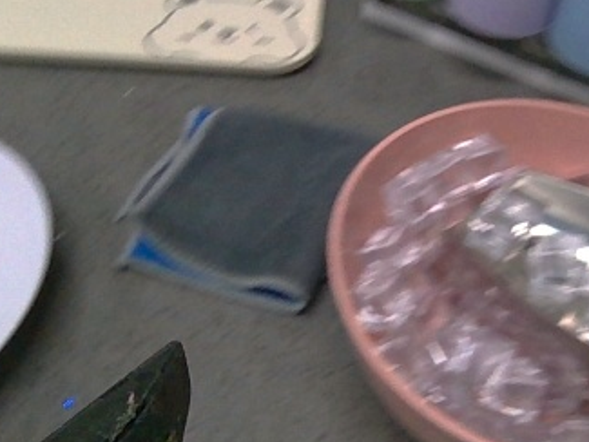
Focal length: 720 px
**Question:** Tell me the distance from the camera to pixel column 575, row 319.
**Answer:** 299 mm from the camera.

**Question:** From the camera, how far is pixel column 176, row 392?
**Answer:** The depth is 101 mm.

**Question:** what depth is pixel column 432, row 261 at
**Answer:** Roughly 348 mm from the viewpoint.

**Question:** Depth estimate for pixel column 4, row 292, please.
**Answer:** Its depth is about 376 mm.

**Question:** how far away is pixel column 31, row 424 from the camera in this shot
**Answer:** Pixel column 31, row 424 sits about 363 mm away.

**Question:** How far from the camera would you say pixel column 203, row 87 is?
**Answer:** The camera is 530 mm from pixel column 203, row 87.

**Question:** Depth to pixel column 546, row 178, please.
**Answer:** The depth is 333 mm.

